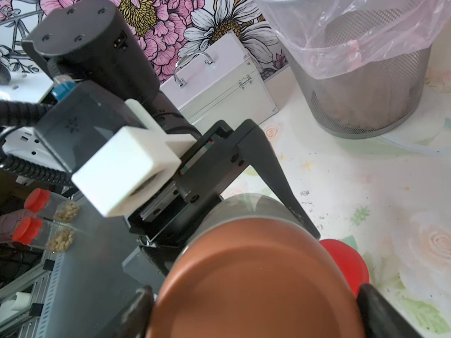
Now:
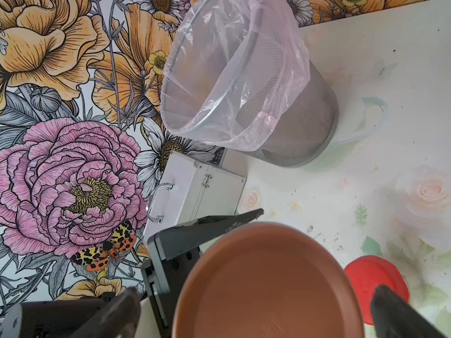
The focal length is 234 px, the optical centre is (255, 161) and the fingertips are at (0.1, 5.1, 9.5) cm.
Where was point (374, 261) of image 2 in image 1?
[352, 252]
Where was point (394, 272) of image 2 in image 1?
[365, 275]
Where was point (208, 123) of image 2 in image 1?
[298, 7]
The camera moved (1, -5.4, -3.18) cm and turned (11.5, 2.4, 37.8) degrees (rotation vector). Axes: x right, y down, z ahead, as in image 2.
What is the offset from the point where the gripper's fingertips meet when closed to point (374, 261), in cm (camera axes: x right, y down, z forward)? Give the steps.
Match in image 1: (352, 252)
Lens distortion: small
Corrected for the turn = (352, 252) rotated by (-11.5, -2.4, -37.8) degrees = (400, 222)
Shift in y = 222 - 261 = -39 px
Pixels from centre = 222 - 161 = 61 px
Depth = (focal length × move down - pixels from centre × move ahead) / shift = (234 × (-5.4) - 61 × (-3.18)) / (-39) = (-1263.6 - (-193.98)) / (-39) = -1069.62 / (-39) = 27.4 cm
Right of the camera ≈ 14.0 cm
Down from the camera ≈ 10.9 cm
From the fingertips = (right, down, depth) - fingertips = (14.0, 10.9, 27.4) - (0.1, 5.1, 9.5) = (13.9, 5.8, 17.9) cm
Between the fingers? no
